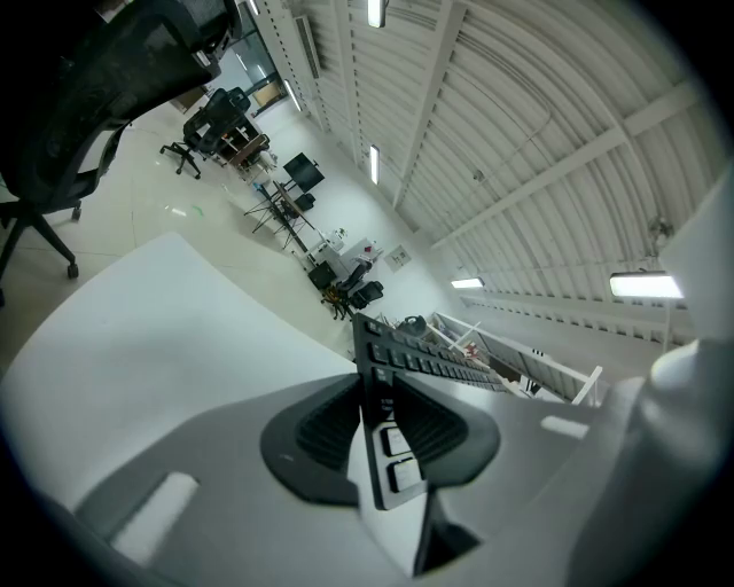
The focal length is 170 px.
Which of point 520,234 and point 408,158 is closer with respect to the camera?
point 520,234

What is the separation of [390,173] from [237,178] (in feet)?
11.51

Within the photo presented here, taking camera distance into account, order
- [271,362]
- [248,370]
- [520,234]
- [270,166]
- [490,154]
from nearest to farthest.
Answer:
[248,370], [271,362], [490,154], [520,234], [270,166]

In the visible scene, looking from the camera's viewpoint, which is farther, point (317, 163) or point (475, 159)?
point (317, 163)

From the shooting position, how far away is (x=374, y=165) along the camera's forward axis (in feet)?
10.15

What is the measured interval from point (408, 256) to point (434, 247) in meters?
0.67

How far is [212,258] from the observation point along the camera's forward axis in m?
1.21

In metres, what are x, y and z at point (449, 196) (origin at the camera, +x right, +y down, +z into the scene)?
(1.331, -1.587, 2.567)

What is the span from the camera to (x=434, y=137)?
72.87 inches

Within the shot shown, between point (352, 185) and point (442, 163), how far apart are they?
285.3 centimetres

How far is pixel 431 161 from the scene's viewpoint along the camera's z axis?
2269 mm

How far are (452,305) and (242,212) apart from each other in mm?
5067

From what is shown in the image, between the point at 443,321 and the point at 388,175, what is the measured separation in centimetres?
388.6

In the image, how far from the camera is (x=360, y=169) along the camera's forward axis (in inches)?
169.01

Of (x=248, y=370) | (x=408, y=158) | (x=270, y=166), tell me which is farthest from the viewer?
(x=270, y=166)

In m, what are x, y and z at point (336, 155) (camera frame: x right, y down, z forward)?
(-0.948, -3.888, 4.194)

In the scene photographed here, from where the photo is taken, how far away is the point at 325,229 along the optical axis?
428.4 cm

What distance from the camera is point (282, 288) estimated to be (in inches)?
83.26

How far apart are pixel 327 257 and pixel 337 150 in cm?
323.9

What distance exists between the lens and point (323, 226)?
4284mm

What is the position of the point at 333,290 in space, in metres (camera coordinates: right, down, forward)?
(-0.739, -0.004, 3.464)

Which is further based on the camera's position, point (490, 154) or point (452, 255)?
point (452, 255)

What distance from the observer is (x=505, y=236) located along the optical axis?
6.784ft
